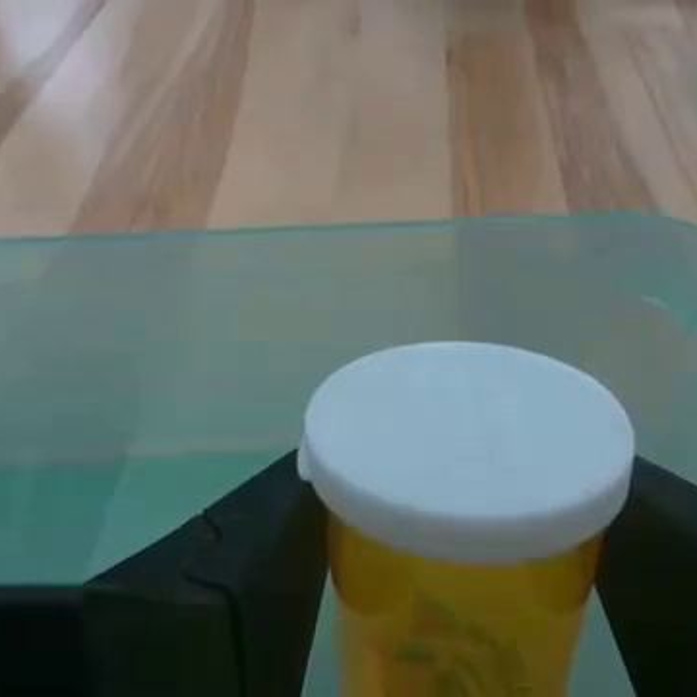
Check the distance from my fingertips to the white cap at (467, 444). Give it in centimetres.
approx. 3.1cm
